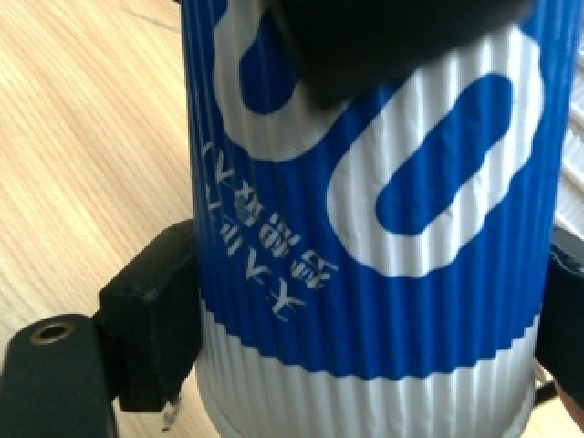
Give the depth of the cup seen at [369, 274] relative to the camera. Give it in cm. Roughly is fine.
5 cm
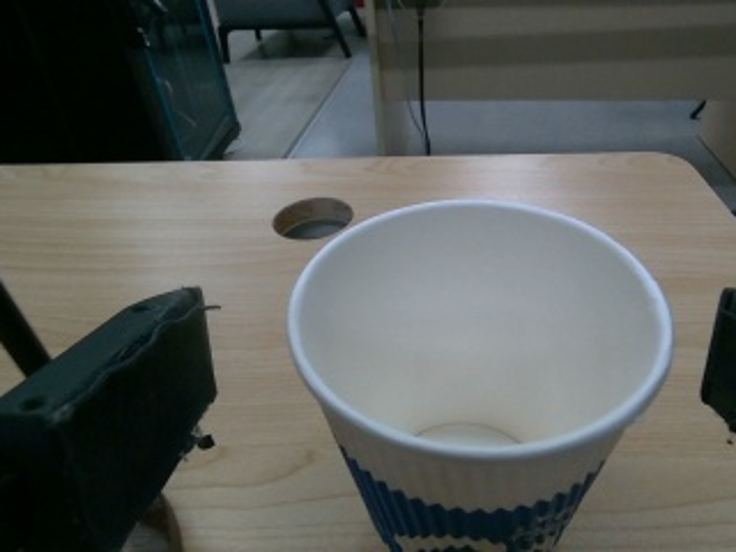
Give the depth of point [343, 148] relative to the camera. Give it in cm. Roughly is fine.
200 cm
